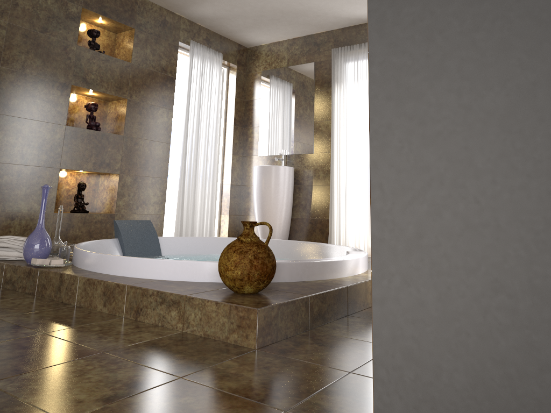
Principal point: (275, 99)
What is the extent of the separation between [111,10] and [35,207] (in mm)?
1888

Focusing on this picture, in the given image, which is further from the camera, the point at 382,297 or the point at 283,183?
the point at 283,183

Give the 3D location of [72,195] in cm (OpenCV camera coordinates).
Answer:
(-183, 86, 419)

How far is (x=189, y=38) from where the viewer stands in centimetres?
523

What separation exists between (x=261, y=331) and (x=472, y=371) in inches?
41.3

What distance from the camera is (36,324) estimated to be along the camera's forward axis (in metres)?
1.73

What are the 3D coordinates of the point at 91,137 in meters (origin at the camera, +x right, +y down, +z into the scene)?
(-1.62, 0.34, 4.09)

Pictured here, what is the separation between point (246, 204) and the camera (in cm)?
561

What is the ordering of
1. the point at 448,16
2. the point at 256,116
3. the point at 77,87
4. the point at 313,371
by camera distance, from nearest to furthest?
the point at 448,16
the point at 313,371
the point at 77,87
the point at 256,116

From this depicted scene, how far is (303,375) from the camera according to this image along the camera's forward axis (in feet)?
4.22

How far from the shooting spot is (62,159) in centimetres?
384

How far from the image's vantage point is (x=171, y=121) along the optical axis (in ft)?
16.0

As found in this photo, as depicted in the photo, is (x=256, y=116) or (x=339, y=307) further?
(x=256, y=116)

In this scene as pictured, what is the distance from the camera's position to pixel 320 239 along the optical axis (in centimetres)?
496

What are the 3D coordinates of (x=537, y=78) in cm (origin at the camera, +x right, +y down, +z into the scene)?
(36, -3, 64)

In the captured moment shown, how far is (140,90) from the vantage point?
4591mm

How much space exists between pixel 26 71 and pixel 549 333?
389 centimetres

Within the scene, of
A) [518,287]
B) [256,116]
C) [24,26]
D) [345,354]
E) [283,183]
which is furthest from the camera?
[256,116]

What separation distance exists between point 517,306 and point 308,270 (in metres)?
1.67

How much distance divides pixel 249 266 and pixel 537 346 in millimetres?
1269

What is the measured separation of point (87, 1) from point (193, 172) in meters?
2.01

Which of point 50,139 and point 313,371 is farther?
point 50,139

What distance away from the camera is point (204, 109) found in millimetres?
5297
